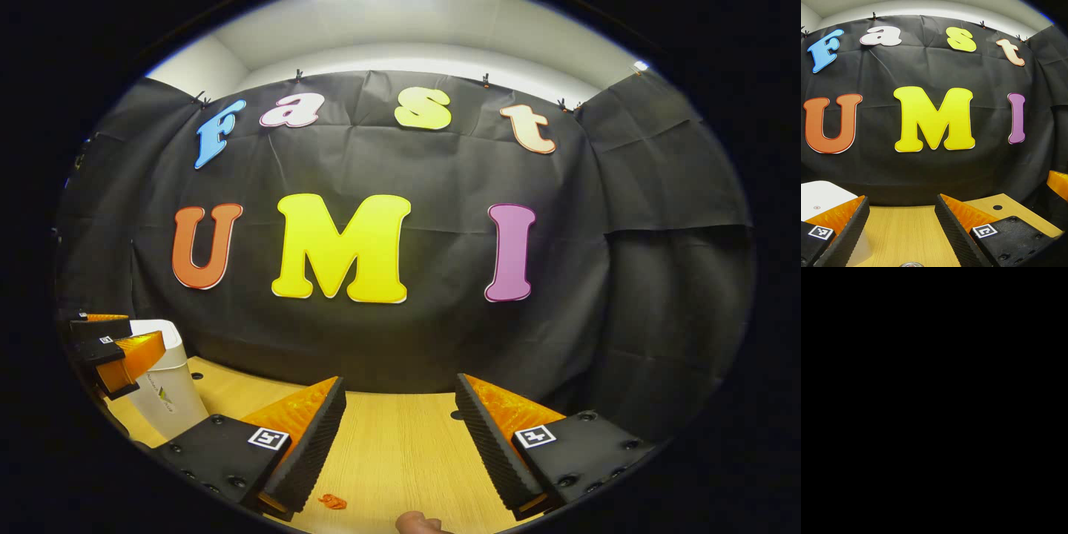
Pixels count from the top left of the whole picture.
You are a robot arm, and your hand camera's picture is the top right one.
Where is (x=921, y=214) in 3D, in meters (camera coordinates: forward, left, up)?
(0.532, 0.038, -0.411)

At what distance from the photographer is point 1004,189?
0.67m

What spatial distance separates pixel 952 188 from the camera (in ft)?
1.95

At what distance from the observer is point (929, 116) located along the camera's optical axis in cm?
55.4

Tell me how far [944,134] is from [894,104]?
241 millimetres

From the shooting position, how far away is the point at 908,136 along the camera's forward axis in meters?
0.53

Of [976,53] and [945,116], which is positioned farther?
[976,53]

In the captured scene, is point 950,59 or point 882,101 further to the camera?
point 950,59

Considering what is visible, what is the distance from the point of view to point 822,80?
0.47m

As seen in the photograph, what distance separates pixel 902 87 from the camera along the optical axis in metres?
0.54

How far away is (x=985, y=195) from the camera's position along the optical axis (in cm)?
65.3

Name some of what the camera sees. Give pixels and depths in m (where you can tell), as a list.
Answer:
- white bin (809, 200)
- worktop (905, 228): 0.422 m

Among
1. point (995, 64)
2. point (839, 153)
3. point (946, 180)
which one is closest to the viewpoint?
point (839, 153)

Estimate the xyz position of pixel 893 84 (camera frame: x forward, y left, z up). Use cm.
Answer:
(53.8, 16.1, 23.7)

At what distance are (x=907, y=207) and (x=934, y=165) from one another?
0.29 meters

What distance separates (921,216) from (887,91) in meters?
0.63

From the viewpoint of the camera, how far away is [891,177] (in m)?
0.51

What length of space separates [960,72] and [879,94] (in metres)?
0.40
